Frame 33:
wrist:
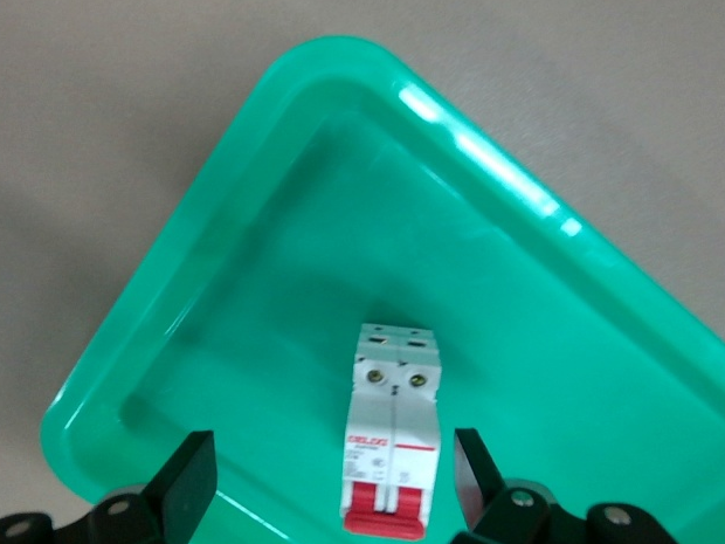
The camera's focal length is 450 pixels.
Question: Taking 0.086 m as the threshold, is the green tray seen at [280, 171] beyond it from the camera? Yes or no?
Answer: yes

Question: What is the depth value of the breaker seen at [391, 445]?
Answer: 0.164 m

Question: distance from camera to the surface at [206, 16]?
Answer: 0.192 m

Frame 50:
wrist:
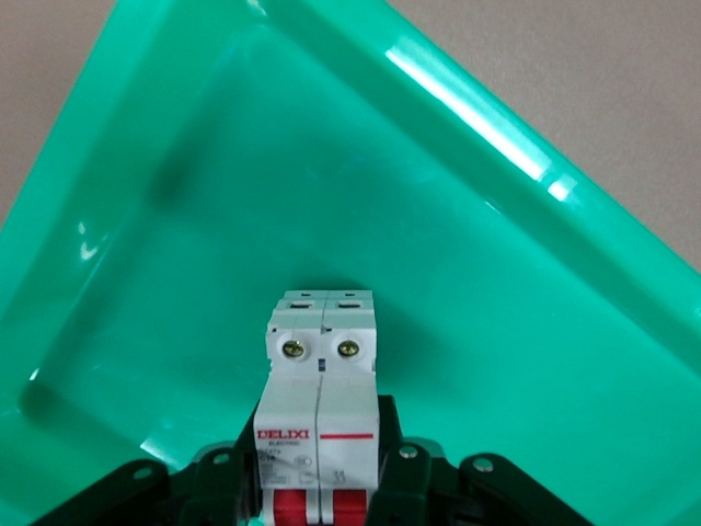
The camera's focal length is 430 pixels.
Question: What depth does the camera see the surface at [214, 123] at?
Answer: 0.160 m

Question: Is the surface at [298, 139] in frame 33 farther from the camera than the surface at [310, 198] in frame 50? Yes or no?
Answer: yes

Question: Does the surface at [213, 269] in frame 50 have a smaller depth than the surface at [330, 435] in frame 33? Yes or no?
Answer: yes

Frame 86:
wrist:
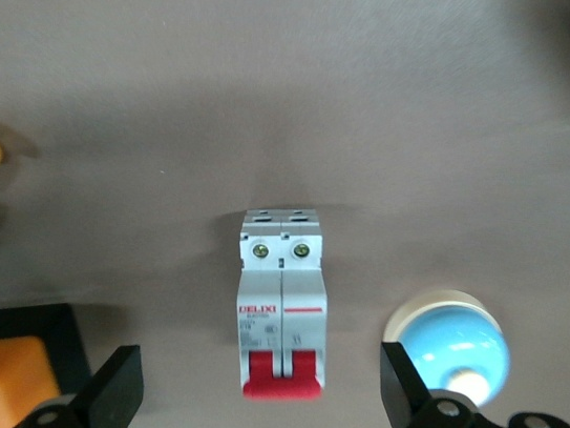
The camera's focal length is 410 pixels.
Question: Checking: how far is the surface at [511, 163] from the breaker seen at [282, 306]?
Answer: 0.140 m

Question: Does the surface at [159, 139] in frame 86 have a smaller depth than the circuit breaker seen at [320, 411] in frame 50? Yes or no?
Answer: no

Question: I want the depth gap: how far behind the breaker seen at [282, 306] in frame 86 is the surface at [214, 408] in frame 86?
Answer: 0.094 m

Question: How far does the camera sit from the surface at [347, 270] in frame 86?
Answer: 0.230 m

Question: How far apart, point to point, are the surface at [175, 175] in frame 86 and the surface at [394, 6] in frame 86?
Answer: 0.134 m

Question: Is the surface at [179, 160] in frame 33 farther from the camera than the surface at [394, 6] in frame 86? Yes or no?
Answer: yes

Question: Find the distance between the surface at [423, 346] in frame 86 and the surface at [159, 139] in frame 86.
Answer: 0.175 m

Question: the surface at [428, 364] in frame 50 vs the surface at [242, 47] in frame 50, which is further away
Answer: the surface at [428, 364] in frame 50

